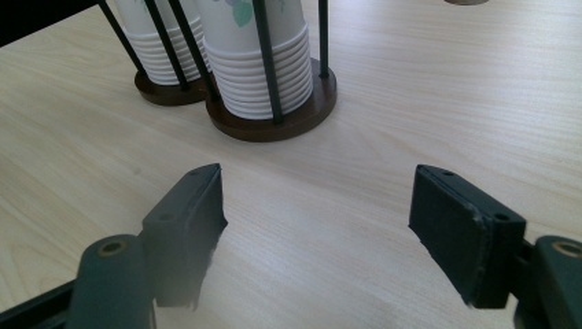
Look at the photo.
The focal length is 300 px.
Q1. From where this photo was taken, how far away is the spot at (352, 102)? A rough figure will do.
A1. 24 cm

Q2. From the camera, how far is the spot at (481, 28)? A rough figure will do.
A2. 29 cm

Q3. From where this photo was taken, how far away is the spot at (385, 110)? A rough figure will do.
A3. 22 cm

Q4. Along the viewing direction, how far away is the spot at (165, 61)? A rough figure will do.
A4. 25 cm

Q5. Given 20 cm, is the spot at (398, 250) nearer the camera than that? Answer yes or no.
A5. yes

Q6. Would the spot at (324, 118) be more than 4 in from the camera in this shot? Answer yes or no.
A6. yes

